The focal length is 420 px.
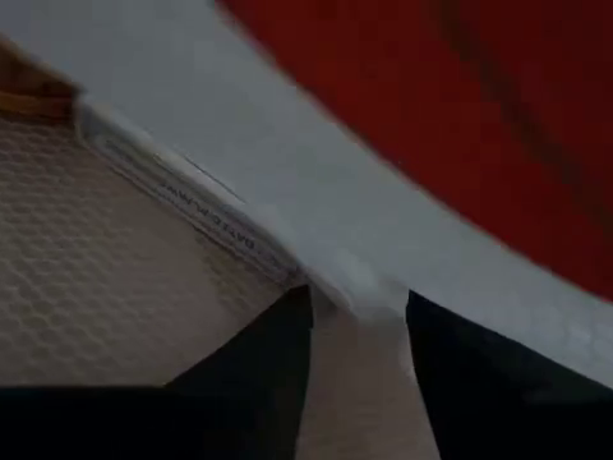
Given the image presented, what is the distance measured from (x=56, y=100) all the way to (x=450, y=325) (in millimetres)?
117

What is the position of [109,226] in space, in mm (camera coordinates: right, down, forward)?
(-52, -1, 110)

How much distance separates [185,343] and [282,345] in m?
0.043

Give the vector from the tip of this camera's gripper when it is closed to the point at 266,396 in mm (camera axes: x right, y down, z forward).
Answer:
(-19, 3, -53)

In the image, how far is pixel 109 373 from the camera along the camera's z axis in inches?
3.64

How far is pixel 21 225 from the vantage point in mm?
100

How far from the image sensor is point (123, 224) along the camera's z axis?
112mm

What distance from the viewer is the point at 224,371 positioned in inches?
2.43

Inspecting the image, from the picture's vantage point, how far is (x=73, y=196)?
0.110 m

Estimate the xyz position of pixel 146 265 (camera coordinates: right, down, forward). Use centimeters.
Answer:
(-4.2, 0.9, 10.9)

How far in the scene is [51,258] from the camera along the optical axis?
0.327 feet

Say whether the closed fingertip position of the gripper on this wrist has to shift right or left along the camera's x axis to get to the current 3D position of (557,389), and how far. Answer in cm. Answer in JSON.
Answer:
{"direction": "right", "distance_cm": 2.1}

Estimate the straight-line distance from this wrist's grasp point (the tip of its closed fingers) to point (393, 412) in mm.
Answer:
38

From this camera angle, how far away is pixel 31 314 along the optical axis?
0.092 meters

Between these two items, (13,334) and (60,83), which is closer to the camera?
(13,334)

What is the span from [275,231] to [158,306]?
3.6 cm

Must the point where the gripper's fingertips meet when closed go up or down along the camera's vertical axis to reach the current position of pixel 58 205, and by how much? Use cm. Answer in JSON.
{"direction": "up", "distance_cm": 2.5}

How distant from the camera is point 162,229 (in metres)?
0.117

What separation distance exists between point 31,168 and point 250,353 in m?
0.083

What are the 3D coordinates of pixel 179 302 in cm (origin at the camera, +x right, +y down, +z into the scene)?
(-3.3, 1.9, 10.8)

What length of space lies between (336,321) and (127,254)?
0.204 feet

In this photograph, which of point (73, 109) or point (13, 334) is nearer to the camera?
point (13, 334)

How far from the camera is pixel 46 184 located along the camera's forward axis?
108 millimetres
